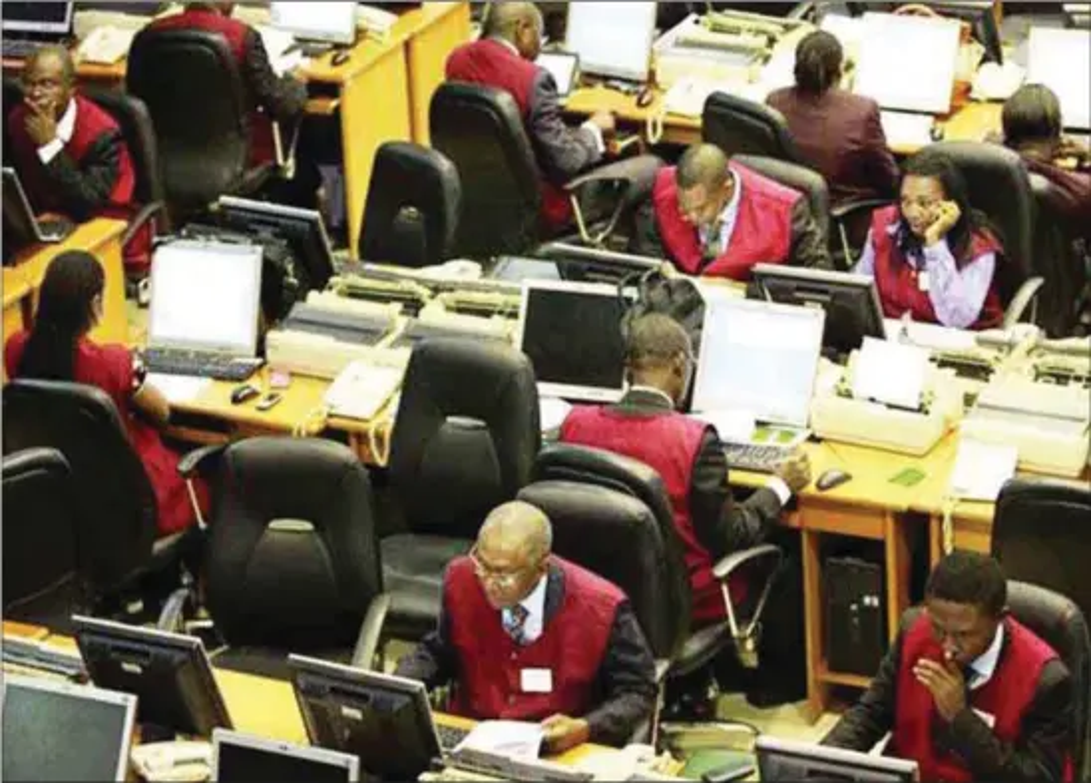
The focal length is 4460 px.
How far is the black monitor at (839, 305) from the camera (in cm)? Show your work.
Opposite edges: (748, 296), (882, 311)
Real span ≈ 39.7 cm
Apparent span = √((882 − 748)² + (311 − 296)²) = 135 px
Distance from the camera = focal length × real span / apparent span = 4460 × 39.7 / 135 = 1311.6 cm
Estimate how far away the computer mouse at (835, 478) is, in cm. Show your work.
Opposite edges: (816, 489), (849, 472)
Real span ≈ 10.1 cm
Apparent span = √((849 − 816)² + (489 − 472)²) = 37 px
Distance from the camera = focal length × real span / apparent span = 4460 × 10.1 / 37 = 1217.5 cm
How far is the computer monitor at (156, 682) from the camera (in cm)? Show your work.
Opposite edges: (72, 618), (232, 728)
Real span ≈ 44.9 cm
Apparent span = √((232 − 72)² + (728 − 618)²) = 194 px
Distance from the camera = focal length × real span / apparent span = 4460 × 44.9 / 194 = 1032.2 cm
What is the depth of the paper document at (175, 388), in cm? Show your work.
Opposite edges: (146, 378), (212, 383)
Real span ≈ 20.0 cm
Apparent span = √((212 − 146)² + (383 − 378)²) = 66 px
Distance from the camera = focal length × real span / apparent span = 4460 × 20.0 / 66 = 1351.5 cm
